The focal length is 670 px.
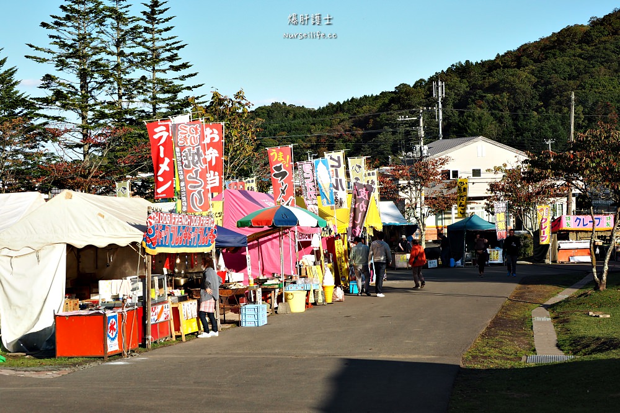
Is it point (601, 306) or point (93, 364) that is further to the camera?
point (601, 306)

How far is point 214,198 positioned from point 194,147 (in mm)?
3104

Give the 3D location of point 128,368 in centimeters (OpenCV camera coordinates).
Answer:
(-292, 260, 1075)

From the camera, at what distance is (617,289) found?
1908 centimetres

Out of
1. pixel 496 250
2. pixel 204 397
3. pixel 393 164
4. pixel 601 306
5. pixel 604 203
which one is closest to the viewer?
pixel 204 397

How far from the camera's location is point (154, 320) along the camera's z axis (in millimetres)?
13234

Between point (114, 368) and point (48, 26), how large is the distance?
100 ft

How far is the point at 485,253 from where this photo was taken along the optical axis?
2934 centimetres

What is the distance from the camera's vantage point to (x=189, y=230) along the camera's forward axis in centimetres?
1438

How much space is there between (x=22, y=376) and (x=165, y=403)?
3.78 m

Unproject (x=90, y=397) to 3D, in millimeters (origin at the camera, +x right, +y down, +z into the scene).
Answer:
(-2745, 2396, 8398)

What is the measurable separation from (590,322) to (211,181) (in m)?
8.86

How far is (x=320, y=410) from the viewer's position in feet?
24.8

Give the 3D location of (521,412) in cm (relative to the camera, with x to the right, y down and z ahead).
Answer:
(223, 218, 709)

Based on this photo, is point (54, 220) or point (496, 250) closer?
point (54, 220)

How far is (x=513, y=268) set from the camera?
2784cm

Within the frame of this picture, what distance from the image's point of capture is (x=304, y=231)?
824 inches

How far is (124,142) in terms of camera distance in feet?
122

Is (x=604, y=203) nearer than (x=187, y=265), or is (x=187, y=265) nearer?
(x=187, y=265)

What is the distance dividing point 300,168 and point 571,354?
44.1 feet

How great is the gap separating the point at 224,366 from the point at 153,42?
3507 centimetres

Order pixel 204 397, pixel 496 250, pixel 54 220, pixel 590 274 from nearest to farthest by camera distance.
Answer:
pixel 204 397
pixel 54 220
pixel 590 274
pixel 496 250

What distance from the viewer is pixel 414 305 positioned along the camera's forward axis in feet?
60.7
